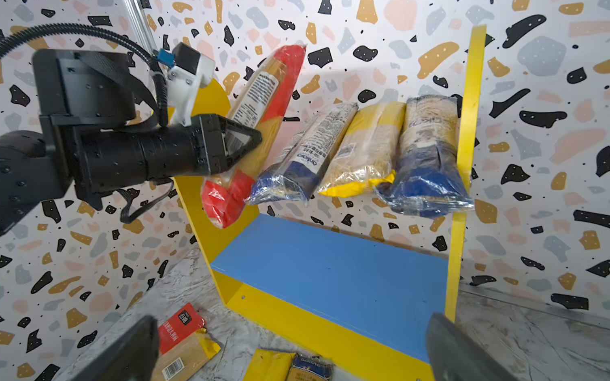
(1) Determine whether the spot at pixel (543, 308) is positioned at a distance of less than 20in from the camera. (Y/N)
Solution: N
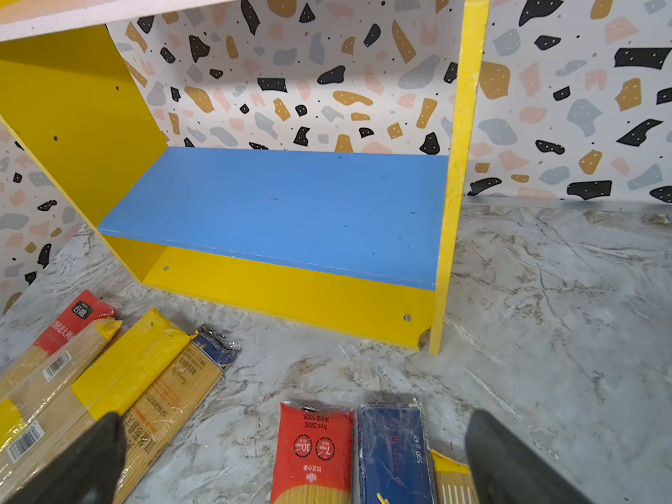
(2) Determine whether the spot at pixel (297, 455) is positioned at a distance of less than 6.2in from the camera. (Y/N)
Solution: N
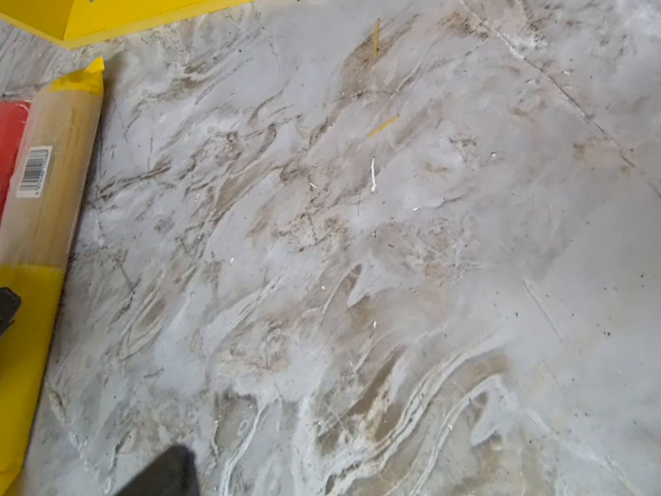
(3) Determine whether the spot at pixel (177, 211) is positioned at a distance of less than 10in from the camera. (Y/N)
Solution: N
